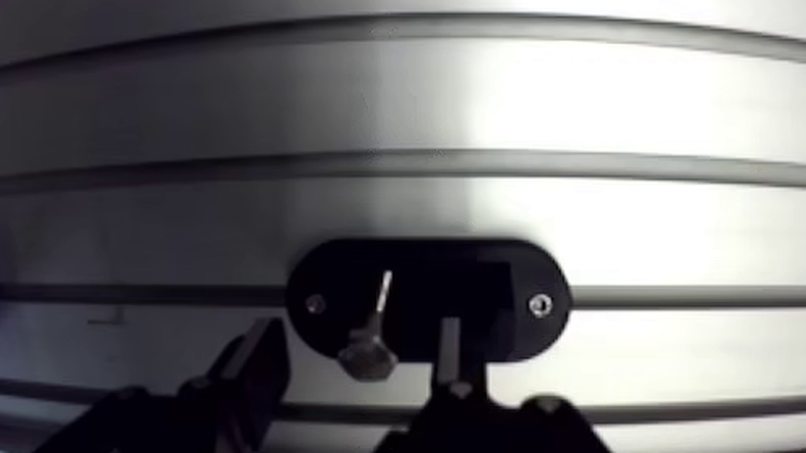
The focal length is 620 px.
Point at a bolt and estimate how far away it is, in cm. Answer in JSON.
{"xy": [539, 302], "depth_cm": 22.1}
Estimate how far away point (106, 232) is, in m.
0.225
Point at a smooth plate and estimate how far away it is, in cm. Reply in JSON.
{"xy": [433, 94], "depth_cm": 21.2}
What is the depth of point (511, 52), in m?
0.208
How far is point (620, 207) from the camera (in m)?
0.222
